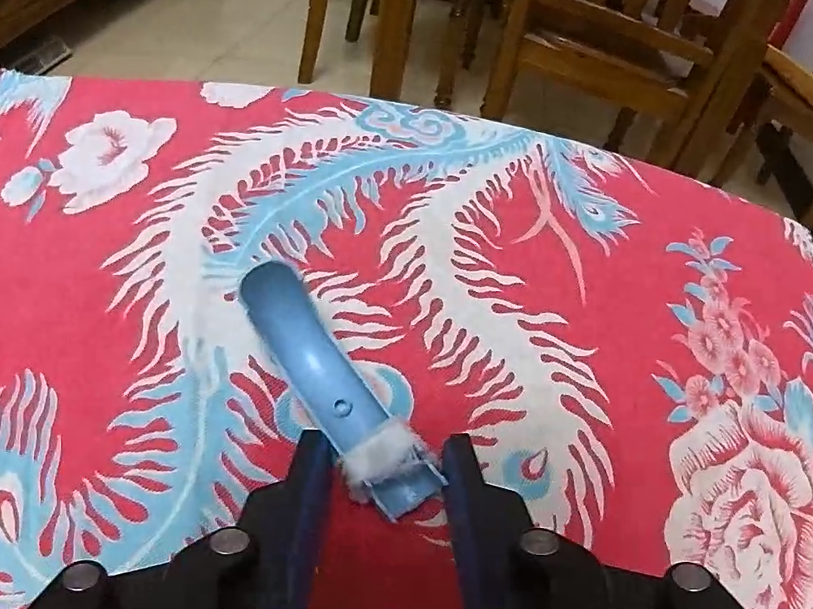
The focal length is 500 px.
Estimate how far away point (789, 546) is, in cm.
12.3
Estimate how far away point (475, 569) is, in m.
0.08
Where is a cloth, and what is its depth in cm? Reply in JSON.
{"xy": [20, 375], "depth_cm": 12.7}
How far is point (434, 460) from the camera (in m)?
0.13
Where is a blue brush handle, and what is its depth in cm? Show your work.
Pixel: (322, 375)
Edge pixels: (253, 268), (364, 438)
Apparent size = √((364 − 253)² + (438 − 268)²) = 203 px
Real size ≈ 5.3 cm
Distance from the camera = focal length × real size ÷ apparent size = 500 × 5.3 ÷ 203 = 13.1 cm
